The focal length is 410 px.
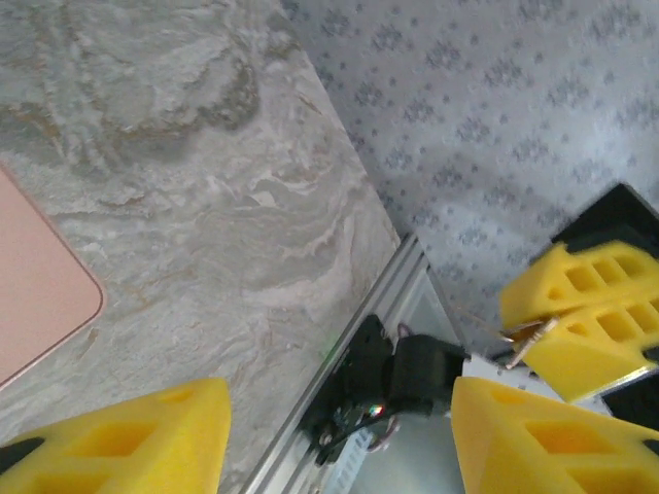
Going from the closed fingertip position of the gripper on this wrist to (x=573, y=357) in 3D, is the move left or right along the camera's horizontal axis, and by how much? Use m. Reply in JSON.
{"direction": "right", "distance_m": 0.079}

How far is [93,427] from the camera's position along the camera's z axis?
0.222ft

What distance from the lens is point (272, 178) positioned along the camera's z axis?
49.0 centimetres

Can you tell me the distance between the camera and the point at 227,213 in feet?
1.406

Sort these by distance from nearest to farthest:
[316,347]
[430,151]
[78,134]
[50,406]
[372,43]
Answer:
[50,406] → [78,134] → [316,347] → [372,43] → [430,151]

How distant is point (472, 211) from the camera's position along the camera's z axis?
0.675 m

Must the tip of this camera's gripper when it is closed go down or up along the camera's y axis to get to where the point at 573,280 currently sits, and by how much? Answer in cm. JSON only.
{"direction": "up", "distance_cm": 2.3}

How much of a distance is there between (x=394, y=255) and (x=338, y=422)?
29.5cm

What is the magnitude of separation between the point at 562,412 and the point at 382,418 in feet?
1.366

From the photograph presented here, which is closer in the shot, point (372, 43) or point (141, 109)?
point (141, 109)

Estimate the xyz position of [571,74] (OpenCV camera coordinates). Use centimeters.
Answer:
(30.6, -22.3, 51.4)

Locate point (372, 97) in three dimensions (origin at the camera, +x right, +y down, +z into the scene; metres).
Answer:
(0.061, -0.243, 0.651)

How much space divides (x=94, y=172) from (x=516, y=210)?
577mm

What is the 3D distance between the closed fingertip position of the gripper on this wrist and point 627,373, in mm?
102

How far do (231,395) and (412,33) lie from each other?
53.1 centimetres

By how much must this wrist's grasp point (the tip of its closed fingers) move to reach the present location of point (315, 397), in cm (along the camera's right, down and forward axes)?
(-2.3, 13.8, 37.3)

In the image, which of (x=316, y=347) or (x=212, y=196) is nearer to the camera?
(x=212, y=196)

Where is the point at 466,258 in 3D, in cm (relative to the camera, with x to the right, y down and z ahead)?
(23.9, 2.0, 72.7)

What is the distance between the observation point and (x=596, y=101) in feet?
1.697

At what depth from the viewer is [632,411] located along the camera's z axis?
0.565 ft

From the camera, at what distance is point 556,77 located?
523mm

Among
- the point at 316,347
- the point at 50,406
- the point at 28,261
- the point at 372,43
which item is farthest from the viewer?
the point at 372,43

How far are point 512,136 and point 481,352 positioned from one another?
44.6cm

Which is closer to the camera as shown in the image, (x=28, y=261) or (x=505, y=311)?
(x=505, y=311)

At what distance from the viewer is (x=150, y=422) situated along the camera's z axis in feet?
0.228

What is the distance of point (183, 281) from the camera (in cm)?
37.4

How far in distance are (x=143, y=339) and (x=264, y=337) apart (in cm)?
13.0
